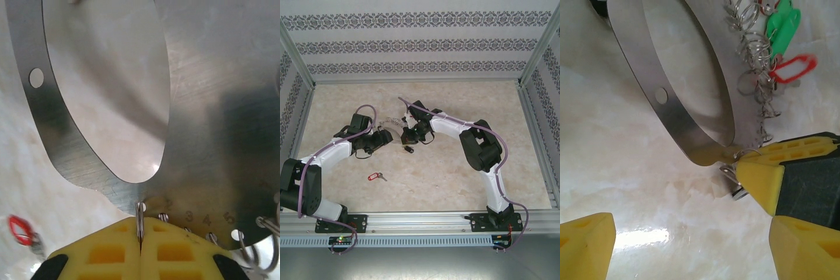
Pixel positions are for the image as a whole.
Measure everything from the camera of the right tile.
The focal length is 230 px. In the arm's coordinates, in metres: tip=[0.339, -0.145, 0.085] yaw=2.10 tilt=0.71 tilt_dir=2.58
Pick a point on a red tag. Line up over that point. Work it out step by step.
Red tag: pixel (794, 65)
Where the gripper would land: (626, 180)
Gap right in the image ~ 0.181 m
Gap up in the image ~ 0.092 m
Image right, in the arm's axes = (cos(yaw), sin(yaw)) = (cos(2.10), sin(2.10)) = (-0.505, 0.863)
Image up, in the arm's axes = (-sin(yaw), cos(yaw)) = (-0.863, -0.505)
Move = gap right * image right + gap up * image up = 0.181 * (-0.505, 0.863) + 0.092 * (-0.863, -0.505) = (-0.171, 0.110) m
Target = tip + move = (0.339, -0.145) + (-0.171, 0.110) = (0.168, -0.035) m
Length of the move = sqrt((-0.171)**2 + 0.110**2) = 0.203 m
Lined up already (within 0.02 m)? 0.203 >= 0.02, so no
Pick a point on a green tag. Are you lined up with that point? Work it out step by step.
Green tag: pixel (782, 26)
Where the gripper would land: (626, 180)
Gap right in the image ~ 0.148 m
Gap up in the image ~ 0.123 m
Image right, in the arm's axes = (cos(yaw), sin(yaw)) = (cos(2.10), sin(2.10)) = (-0.505, 0.863)
Image up, in the arm's axes = (-sin(yaw), cos(yaw)) = (-0.863, -0.505)
Move = gap right * image right + gap up * image up = 0.148 * (-0.505, 0.863) + 0.123 * (-0.863, -0.505) = (-0.181, 0.066) m
Target = tip + move = (0.339, -0.145) + (-0.181, 0.066) = (0.158, -0.079) m
Length of the move = sqrt((-0.181)**2 + 0.066**2) = 0.193 m
Lined up (within 0.02 m)? 0.193 >= 0.02, so no
